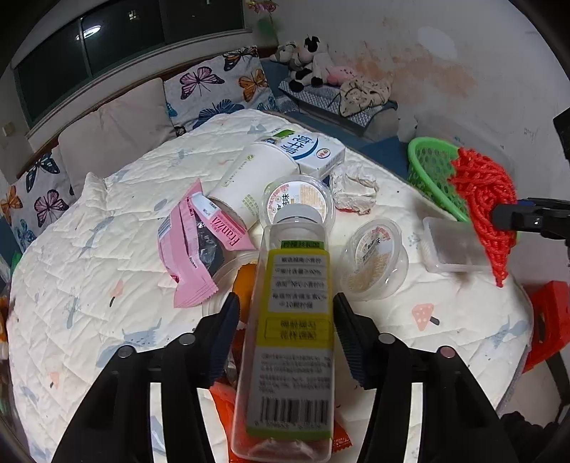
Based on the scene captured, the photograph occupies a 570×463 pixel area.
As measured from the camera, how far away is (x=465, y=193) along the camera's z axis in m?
0.114

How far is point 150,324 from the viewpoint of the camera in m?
0.168

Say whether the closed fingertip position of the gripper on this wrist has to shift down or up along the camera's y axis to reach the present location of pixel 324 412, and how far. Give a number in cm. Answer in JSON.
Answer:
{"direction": "down", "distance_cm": 3.2}

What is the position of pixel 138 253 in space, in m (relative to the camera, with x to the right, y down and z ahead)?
(-0.172, 0.013, 0.217)

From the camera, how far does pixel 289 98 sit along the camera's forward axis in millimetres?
1122

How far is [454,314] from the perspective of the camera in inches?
6.07

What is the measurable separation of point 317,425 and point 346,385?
8.8 centimetres

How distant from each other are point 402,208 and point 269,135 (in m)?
0.194

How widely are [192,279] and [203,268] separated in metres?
0.013

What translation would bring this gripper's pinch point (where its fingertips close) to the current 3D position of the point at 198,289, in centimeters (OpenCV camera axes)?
(-6.5, 0.1, 2.6)

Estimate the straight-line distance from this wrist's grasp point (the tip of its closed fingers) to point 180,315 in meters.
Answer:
0.107

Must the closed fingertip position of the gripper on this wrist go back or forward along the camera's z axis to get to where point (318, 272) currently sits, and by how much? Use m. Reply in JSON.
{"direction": "back", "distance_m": 0.021}

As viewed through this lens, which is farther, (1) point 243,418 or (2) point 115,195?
(2) point 115,195

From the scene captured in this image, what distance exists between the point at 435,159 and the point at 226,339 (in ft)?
1.642

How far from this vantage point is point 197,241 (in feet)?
0.546

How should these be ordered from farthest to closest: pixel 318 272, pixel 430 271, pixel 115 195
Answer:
1. pixel 115 195
2. pixel 430 271
3. pixel 318 272

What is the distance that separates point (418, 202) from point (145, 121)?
3.378ft

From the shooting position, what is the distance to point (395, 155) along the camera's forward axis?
833 mm

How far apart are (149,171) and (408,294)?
41.9cm

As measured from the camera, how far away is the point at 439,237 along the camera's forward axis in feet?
0.677

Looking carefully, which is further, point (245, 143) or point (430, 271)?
point (245, 143)

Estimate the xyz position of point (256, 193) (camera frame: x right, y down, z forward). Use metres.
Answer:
(-0.026, -0.045, 0.198)

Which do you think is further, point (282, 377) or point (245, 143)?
point (245, 143)

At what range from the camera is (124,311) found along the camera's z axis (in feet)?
0.572

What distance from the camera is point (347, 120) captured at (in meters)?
0.899

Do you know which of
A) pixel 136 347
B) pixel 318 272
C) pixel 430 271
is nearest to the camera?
pixel 318 272

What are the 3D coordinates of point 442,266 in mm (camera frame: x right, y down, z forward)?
(166, 26, 185)
